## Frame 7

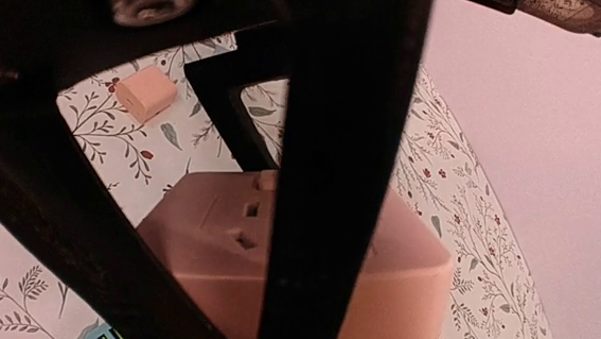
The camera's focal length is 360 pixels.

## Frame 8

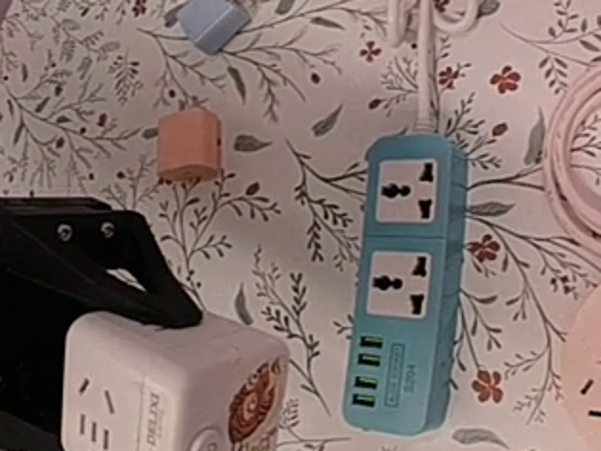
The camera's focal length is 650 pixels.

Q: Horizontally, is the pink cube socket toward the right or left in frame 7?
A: left
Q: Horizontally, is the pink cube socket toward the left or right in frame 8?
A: left
